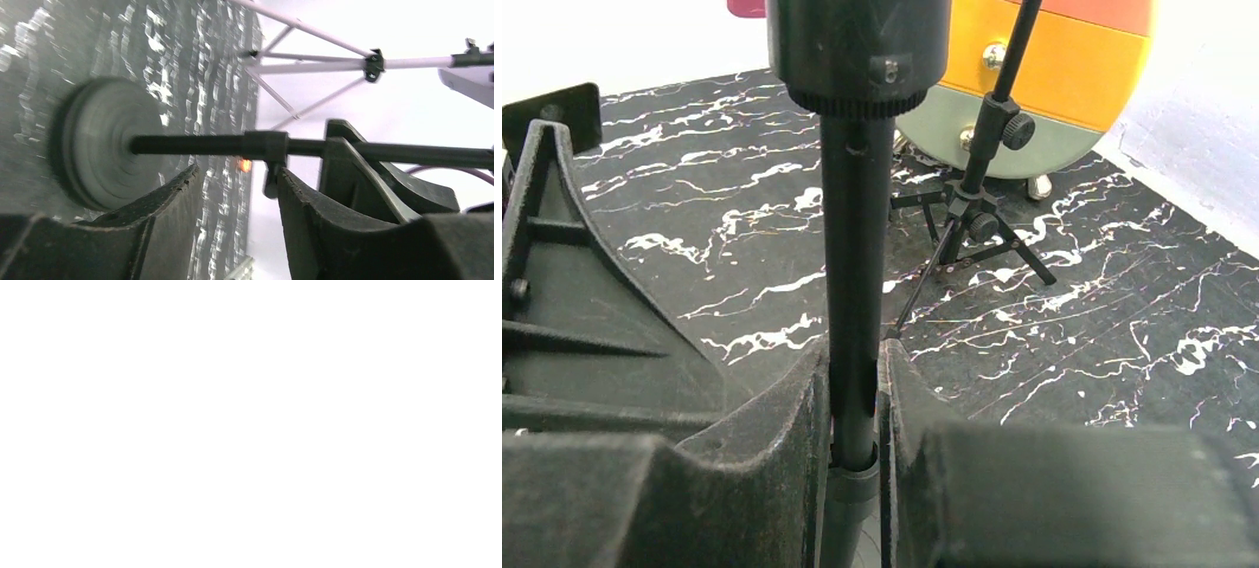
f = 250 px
Report the point-to-point distance between the pole at (204, 145) and pixel (303, 257). (Unit: inches) Roughly is fine. Digits only.
5

What's the depth of the pole at (204, 145) in this frame (inches)? Roughly is fine. Digits only.
7

Say which is nearer to the lens: pixel (318, 152) or pixel (303, 257).
pixel (303, 257)

